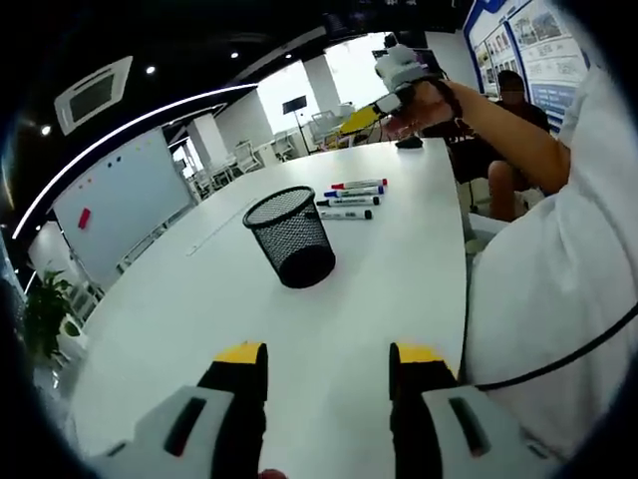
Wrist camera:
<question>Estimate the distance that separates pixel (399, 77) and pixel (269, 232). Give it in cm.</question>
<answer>29.1</answer>
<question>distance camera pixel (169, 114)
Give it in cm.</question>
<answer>332.3</answer>
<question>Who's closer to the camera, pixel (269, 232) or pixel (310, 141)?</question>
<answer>pixel (269, 232)</answer>
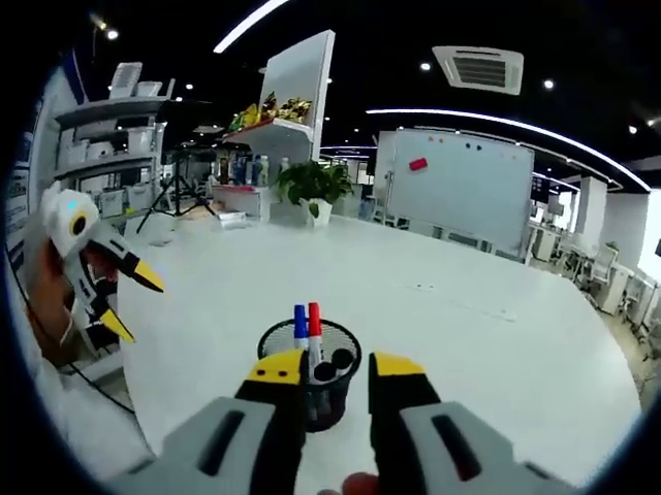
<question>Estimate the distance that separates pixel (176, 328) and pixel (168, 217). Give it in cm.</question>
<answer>113.2</answer>
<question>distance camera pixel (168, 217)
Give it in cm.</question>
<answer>101.1</answer>
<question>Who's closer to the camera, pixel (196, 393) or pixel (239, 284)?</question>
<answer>pixel (196, 393)</answer>
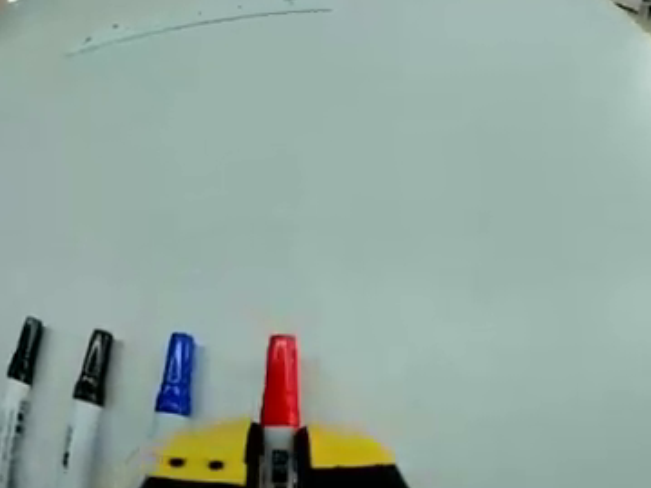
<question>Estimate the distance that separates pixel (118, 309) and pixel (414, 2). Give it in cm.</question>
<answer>34.4</answer>
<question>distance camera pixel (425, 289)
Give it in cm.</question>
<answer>15.5</answer>
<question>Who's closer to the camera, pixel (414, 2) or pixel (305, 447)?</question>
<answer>pixel (305, 447)</answer>
